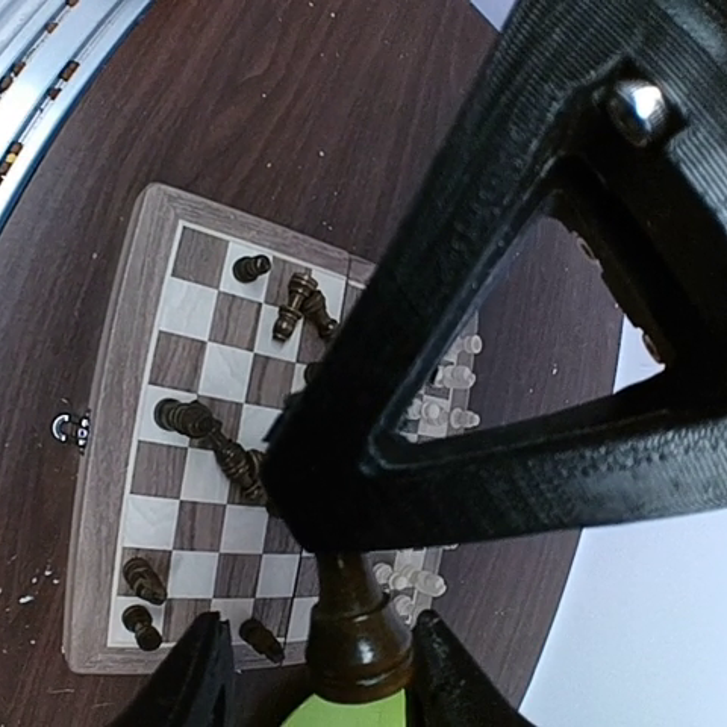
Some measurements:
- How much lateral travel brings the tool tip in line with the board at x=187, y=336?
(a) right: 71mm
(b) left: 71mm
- b
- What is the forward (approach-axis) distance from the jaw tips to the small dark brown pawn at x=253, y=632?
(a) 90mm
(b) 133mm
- b
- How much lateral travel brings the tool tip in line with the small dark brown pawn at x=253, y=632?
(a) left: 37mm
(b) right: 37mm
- a
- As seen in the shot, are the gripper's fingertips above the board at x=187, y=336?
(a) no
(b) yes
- a
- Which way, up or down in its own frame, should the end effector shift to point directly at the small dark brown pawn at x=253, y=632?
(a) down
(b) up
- a
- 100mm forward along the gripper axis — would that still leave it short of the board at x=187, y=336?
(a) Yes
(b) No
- a
